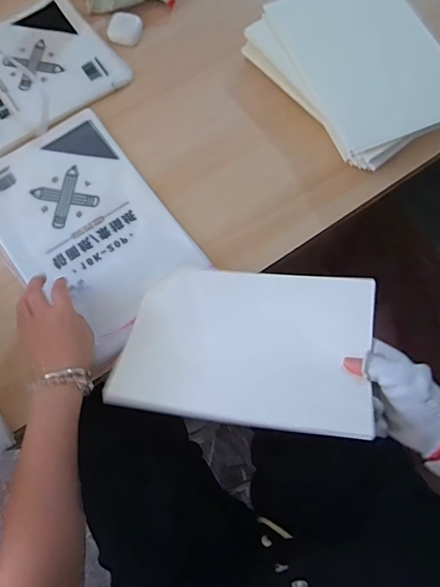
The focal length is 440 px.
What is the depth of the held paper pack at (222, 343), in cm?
47.6
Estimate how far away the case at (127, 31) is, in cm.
65.9
